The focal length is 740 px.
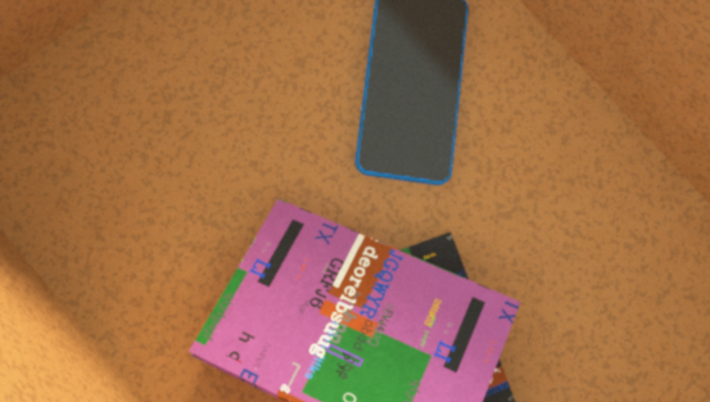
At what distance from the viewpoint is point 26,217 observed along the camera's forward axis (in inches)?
19.59

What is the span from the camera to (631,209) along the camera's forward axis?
545mm

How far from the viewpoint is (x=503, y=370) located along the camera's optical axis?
51.6 cm

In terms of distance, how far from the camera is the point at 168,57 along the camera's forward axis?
527 mm

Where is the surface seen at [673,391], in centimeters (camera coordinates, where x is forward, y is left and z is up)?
(52.7, -22.3, -13.3)

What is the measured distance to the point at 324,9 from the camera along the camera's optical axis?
54.5 centimetres

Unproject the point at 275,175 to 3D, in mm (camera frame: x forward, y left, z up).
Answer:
(521, 56, 18)

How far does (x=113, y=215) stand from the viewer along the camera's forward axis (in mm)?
504

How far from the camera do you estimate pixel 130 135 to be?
0.51 metres

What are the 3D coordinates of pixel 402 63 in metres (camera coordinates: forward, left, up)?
(0.536, -0.034, 0.099)

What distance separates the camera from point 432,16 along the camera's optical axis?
0.55 meters

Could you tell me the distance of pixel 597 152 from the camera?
550 millimetres
